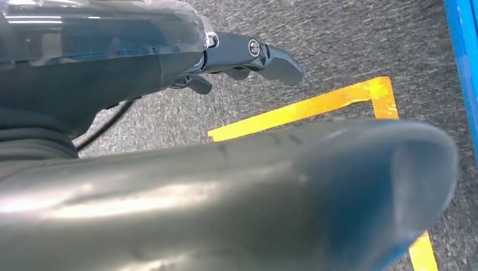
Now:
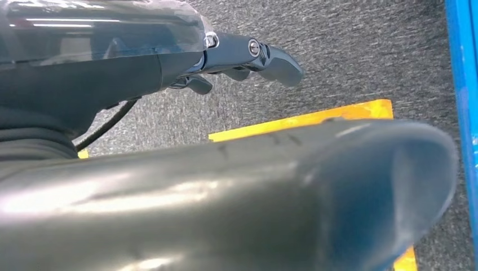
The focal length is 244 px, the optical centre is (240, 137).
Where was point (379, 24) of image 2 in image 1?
[370, 0]
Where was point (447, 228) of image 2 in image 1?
[459, 203]
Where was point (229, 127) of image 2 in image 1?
[227, 121]
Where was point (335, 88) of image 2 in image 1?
[331, 71]
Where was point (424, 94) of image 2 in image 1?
[423, 67]
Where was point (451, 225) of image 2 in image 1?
[463, 199]
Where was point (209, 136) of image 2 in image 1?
[209, 133]
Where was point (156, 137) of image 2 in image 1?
[156, 139]
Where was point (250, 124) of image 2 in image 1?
[248, 116]
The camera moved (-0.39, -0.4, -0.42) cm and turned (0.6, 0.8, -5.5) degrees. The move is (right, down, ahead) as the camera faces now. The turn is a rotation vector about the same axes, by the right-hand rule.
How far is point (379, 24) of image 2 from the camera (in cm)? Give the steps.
Match in image 1: (370, 0)
Lens distortion: small
Corrected for the turn = (370, 0) rotated by (-0.6, -0.8, 5.5) degrees = (377, 17)
Shift in y = 17 - 24 = -7 px, too small to triangulate
Depth by eye ≈ 19.4 cm
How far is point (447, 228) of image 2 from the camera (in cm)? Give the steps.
Match in image 1: (459, 203)
Lens distortion: small
Corrected for the turn = (459, 203) rotated by (-0.6, -0.8, 5.5) degrees = (446, 225)
Shift in y = 225 - 228 = -3 px, too small to triangulate
Depth by eye ≈ 18.3 cm
